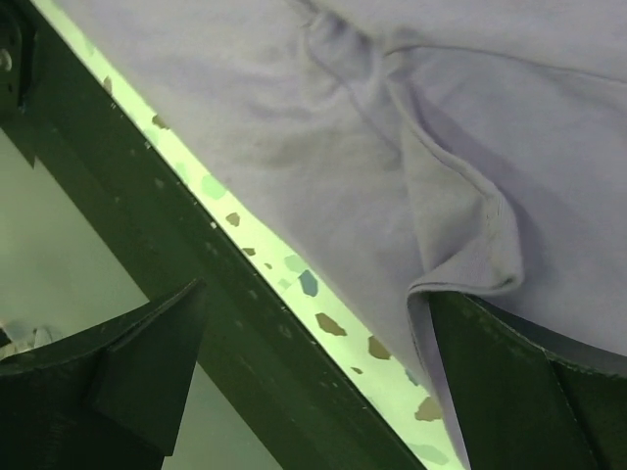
Question: Tell me how much farther the gripper must advance to line up with the lavender cloth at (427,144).
Answer: 0.033 m ahead.

Question: I'm aiming for the lavender cloth: left or right from here?
Answer: My answer: right.

